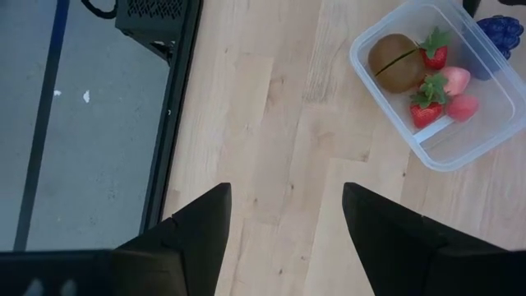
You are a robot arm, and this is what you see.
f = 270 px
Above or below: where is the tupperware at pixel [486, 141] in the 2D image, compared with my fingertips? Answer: above
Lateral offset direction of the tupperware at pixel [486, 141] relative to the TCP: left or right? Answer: right
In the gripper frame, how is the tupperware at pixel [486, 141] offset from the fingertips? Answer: right by 21.3 cm, then down by 2.6 cm, then forward by 15.8 cm
